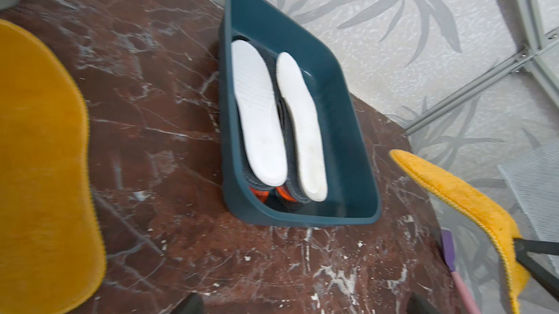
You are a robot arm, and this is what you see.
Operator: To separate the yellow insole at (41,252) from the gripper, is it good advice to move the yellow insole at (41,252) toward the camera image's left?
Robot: yes
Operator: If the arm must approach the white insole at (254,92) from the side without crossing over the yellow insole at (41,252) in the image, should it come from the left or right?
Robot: right
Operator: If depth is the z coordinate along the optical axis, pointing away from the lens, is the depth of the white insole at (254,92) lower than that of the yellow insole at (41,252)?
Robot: no
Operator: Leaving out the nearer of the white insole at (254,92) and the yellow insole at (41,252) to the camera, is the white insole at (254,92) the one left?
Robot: yes
